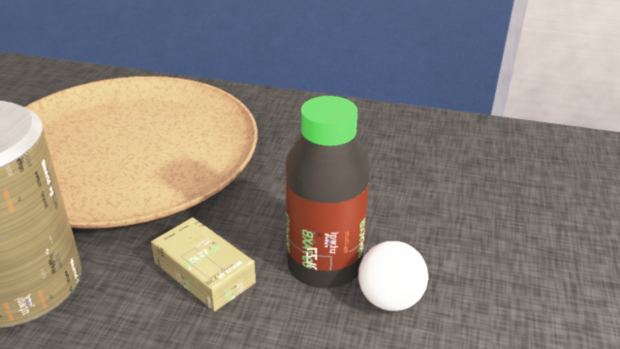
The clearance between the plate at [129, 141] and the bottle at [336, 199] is 6.7 centimeters.
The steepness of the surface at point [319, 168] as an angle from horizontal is 63°.
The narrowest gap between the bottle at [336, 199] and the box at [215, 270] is 2.3 centimeters.
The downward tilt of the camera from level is 36°.
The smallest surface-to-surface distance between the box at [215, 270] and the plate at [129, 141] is 1.7 centimeters.
